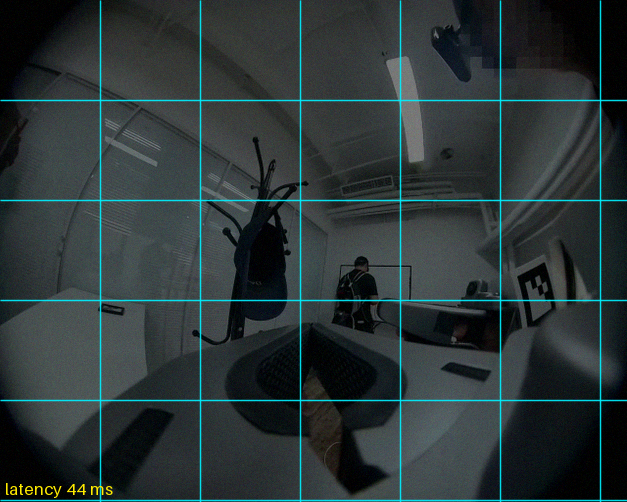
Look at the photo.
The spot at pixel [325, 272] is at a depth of 3.01 m.
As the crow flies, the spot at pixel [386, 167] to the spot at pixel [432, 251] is 1.73 m.
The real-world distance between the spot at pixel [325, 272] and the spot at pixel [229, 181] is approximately 2.33 m.
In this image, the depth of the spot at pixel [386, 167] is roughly 2.33 m.
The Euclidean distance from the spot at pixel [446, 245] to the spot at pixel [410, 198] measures 1.04 m.
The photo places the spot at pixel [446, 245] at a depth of 2.06 m.
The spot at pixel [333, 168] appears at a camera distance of 2.39 m.
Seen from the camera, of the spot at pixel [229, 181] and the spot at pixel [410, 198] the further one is the spot at pixel [410, 198].
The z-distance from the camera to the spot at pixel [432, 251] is 2.17 m.
